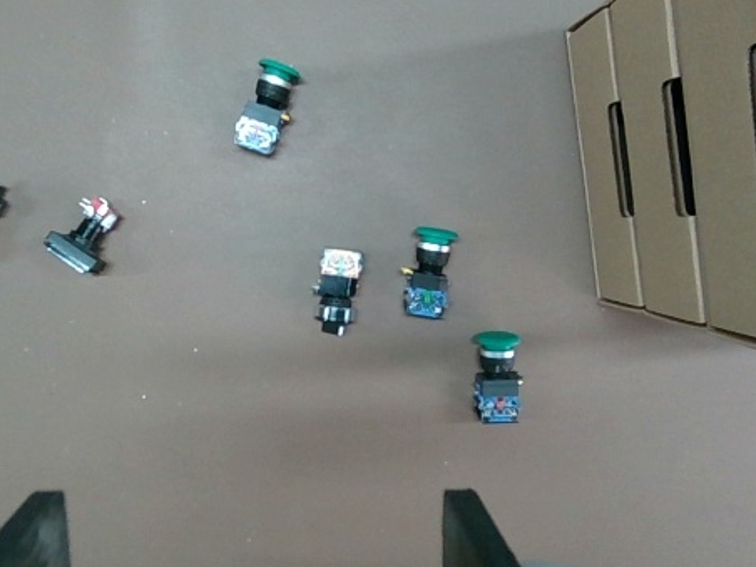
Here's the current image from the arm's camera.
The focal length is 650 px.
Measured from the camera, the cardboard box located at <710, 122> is thirty-eight centimetres away.
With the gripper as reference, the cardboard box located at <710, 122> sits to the right.
